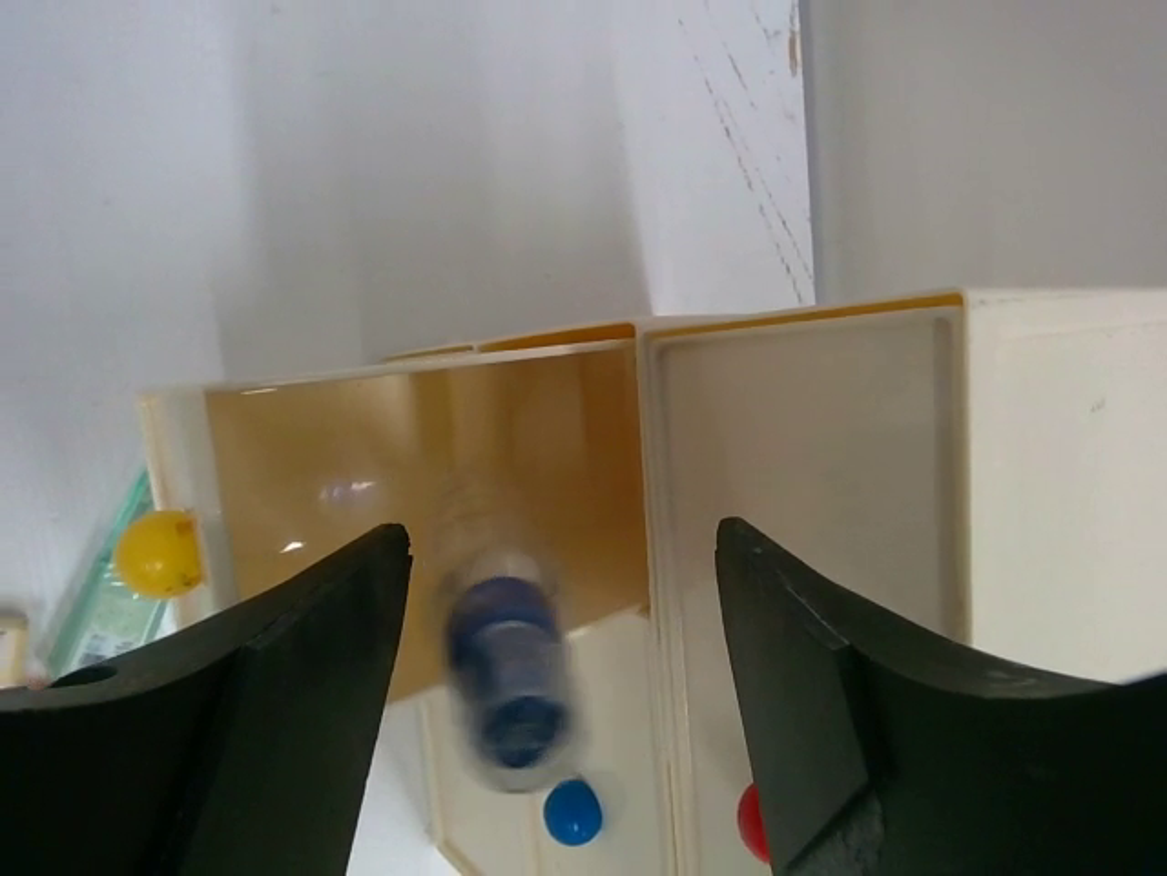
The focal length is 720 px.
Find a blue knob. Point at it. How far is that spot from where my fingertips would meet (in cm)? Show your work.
Where the fingertips would meet: at (562, 536), depth ≈ 14.9 cm
Blue knob: at (573, 816), depth ≈ 22.3 cm
Forward = object depth - fingertip depth = 22.3 - 14.9 = 7.4 cm
Right of the fingertips ≈ 0.1 cm
Down from the fingertips ≈ 9.7 cm
Straight-line distance = √(forward² + right² + down²) = √(7.4² + 0.1² + 9.7²) = 12.2 cm
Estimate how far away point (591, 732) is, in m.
0.22
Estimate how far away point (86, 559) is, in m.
0.24
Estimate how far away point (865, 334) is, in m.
0.13
